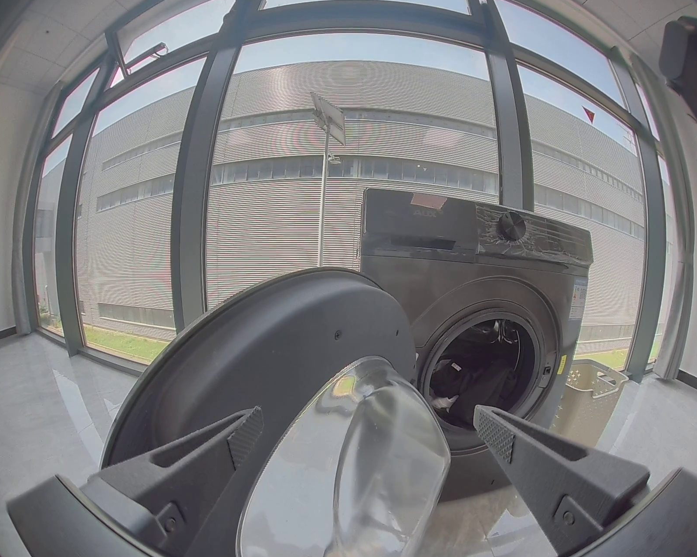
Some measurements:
Prompt: I'd like the distance from the camera to pixel (475, 314). Answer in centimetres.
Response: Roughly 40.9 cm.

Prompt: Seen from the camera, which is farther off, pixel (573, 280) or pixel (283, 131)?
Response: Pixel (283, 131).

Prompt: How much distance separates the camera from pixel (363, 240)? Answer in centimetres.
Response: Roughly 39.5 cm.

Prompt: Is pixel (465, 102) less than 200 cm out from the lens? Write 1 for yes and 0 for no.
Response: 1

Prompt: distance between pixel (475, 314) and pixel (573, 280)? Answer in centimetres.
Response: Roughly 29.5 cm.

Prompt: I need the actual distance from pixel (204, 160) to pixel (422, 352), not the on-screen one. Answer in centimetres.
Response: Roughly 122.4 cm.

Prompt: Can you measure pixel (465, 102) to pixel (283, 131)? Answer in centimetres.
Response: Roughly 91.0 cm.

Prompt: Range to pixel (422, 352)? Answer in centimetres.
Response: Roughly 42.0 cm.

